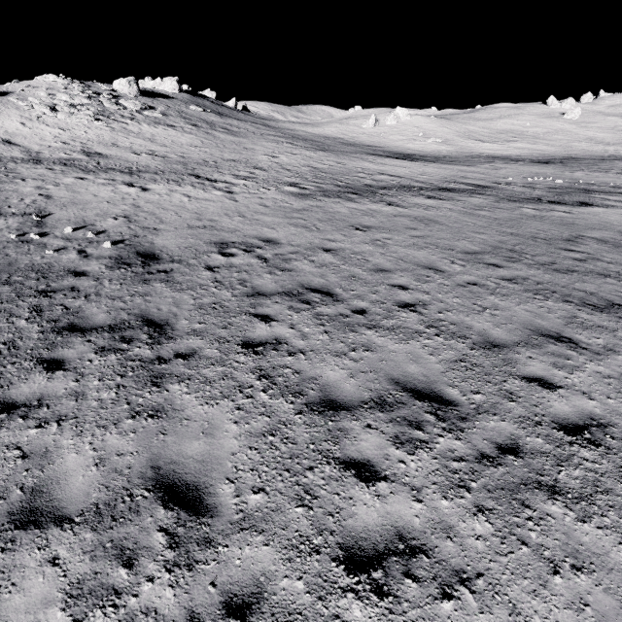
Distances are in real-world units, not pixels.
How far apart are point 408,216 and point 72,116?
1349 inches

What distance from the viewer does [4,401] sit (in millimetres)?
5039

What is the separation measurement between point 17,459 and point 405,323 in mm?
7266

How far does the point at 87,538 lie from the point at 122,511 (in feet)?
1.25

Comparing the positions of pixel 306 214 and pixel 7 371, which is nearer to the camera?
pixel 7 371

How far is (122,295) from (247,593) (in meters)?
7.14

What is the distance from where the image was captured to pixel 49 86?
35688 mm

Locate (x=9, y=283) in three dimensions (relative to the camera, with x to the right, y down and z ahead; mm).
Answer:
(-7990, -733, 8234)

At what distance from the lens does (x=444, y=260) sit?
10.8 metres

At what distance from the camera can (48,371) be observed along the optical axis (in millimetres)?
5637

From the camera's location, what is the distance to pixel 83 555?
3393 mm

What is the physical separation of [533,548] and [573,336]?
18.1 feet

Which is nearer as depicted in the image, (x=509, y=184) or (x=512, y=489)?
(x=512, y=489)

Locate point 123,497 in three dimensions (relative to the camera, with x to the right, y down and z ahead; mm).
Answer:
(-2353, 2341, 3912)

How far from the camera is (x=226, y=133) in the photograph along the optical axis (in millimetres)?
37719

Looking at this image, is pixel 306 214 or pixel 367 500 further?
pixel 306 214

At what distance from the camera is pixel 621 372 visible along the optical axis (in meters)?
6.27

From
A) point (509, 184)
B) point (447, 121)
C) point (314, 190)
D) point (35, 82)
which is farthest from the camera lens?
point (447, 121)

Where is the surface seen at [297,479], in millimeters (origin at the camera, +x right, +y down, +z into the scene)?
(-177, 2273, 4191)

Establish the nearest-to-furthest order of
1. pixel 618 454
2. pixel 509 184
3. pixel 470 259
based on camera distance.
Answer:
pixel 618 454 → pixel 470 259 → pixel 509 184

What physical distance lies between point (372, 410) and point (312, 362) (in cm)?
153

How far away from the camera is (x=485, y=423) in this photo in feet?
16.7

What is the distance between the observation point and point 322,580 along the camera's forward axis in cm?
329
